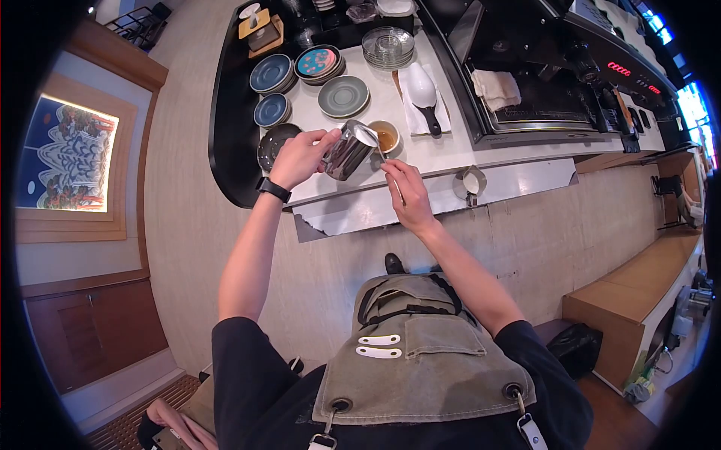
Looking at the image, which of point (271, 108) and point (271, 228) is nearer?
point (271, 228)

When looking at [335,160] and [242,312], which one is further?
[335,160]

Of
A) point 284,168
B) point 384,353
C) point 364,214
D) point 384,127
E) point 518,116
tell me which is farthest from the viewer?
point 364,214

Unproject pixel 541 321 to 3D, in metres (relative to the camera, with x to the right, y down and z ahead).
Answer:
(1.289, 0.710, 1.270)

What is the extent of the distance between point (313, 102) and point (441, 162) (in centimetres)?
39.9

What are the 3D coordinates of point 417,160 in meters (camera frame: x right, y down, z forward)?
(0.120, -0.166, 0.557)

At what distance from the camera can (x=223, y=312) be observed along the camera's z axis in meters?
0.289

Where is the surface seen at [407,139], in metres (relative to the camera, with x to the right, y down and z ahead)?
(0.096, -0.225, 0.559)

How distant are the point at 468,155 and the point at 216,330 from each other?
0.649 metres

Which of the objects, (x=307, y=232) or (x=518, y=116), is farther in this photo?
(x=307, y=232)

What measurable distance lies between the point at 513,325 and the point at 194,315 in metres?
2.369

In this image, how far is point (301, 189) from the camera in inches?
23.62

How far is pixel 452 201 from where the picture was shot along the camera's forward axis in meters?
0.621

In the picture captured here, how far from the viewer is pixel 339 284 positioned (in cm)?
146.5

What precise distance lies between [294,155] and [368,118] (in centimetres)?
31.8

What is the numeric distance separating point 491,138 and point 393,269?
108.2 centimetres

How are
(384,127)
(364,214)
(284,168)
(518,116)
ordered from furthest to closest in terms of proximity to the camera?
1. (364,214)
2. (384,127)
3. (518,116)
4. (284,168)

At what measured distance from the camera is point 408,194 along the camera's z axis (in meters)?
0.408

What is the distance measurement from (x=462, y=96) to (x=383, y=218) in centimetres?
39.3

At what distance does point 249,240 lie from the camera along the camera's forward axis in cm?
30.4

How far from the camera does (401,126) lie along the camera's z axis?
558 mm

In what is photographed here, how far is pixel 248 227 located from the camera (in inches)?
12.11

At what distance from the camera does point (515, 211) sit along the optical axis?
4.443 feet
